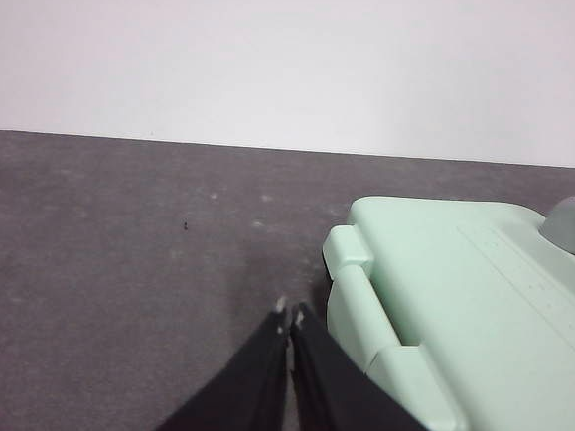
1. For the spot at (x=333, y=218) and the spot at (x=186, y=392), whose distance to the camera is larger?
the spot at (x=333, y=218)
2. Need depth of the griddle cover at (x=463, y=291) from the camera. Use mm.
254 mm
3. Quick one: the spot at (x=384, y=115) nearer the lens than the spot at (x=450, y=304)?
nope
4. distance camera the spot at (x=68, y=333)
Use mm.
315 mm
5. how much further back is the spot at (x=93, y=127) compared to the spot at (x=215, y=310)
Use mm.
334 mm
